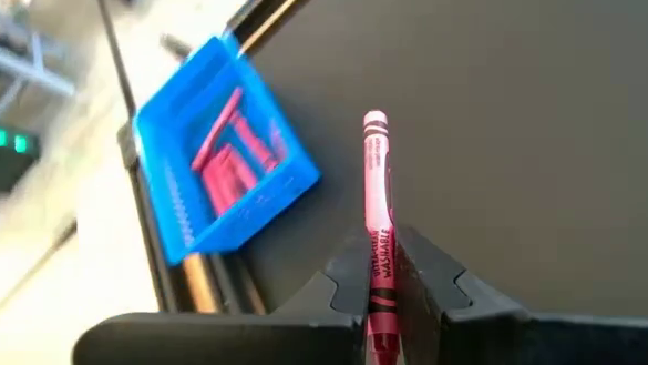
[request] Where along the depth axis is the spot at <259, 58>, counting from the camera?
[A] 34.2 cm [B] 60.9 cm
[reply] [A]
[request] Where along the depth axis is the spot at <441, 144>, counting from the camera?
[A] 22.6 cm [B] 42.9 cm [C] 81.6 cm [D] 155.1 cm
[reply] [A]
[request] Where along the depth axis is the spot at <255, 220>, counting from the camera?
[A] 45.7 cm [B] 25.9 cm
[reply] [B]
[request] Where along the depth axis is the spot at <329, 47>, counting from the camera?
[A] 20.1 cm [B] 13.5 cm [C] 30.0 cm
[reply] [C]
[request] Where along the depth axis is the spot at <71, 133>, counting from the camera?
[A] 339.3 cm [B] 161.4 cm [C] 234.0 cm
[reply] [C]
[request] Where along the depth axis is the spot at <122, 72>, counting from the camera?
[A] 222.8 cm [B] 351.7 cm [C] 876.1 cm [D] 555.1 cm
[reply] [A]
